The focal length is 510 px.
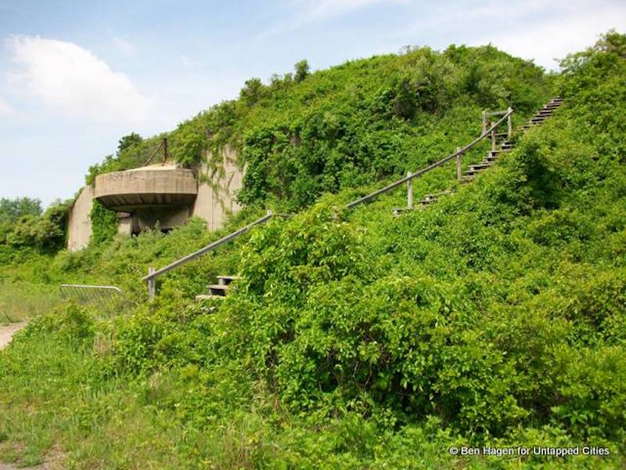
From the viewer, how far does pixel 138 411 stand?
16.8 ft

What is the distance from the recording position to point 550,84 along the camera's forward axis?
1842 cm

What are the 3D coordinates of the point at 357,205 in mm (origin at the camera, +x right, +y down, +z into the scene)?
(1105, -721, 12461)

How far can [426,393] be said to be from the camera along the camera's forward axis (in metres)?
4.54

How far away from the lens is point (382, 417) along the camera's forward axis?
4.55 meters

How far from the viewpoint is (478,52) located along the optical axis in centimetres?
1844

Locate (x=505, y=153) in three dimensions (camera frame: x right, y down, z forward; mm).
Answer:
(4666, -1986, 12320)

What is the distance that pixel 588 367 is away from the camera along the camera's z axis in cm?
411

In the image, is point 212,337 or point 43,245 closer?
point 212,337

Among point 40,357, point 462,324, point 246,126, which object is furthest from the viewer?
point 246,126

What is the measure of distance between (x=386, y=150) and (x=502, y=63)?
236 inches

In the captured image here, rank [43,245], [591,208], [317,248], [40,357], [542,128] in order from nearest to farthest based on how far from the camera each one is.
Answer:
1. [317,248]
2. [40,357]
3. [591,208]
4. [542,128]
5. [43,245]

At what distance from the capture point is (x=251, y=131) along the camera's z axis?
17.7 m

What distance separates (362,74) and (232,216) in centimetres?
706

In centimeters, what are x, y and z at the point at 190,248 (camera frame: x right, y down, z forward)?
(-355, 40, 1472)

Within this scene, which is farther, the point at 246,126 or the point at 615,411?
the point at 246,126

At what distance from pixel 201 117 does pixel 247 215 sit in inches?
276

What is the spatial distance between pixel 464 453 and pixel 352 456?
0.90m

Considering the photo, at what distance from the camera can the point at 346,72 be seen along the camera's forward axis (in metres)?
19.3

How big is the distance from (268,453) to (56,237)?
23568mm

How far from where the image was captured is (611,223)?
8227 millimetres

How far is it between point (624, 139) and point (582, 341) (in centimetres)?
757

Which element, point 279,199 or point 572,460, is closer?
point 572,460
